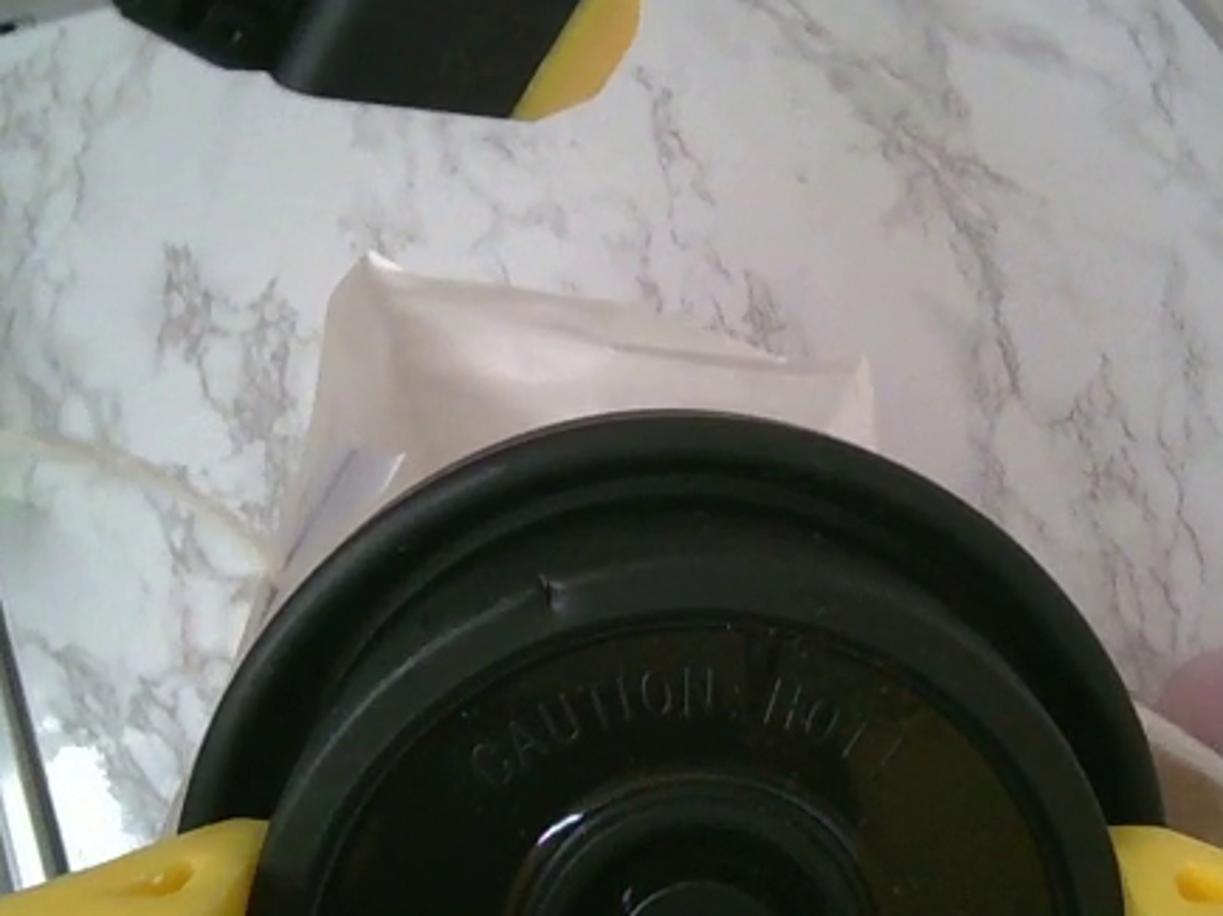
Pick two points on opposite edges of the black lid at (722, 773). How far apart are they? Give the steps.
Physical span ~ 8.2 cm
Edge pixels: (195, 773), (1148, 773)
Span in the image = 1148 - 195 = 953 px
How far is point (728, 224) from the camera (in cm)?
57.4
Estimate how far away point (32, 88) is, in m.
0.572
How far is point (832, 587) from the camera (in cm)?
8.2
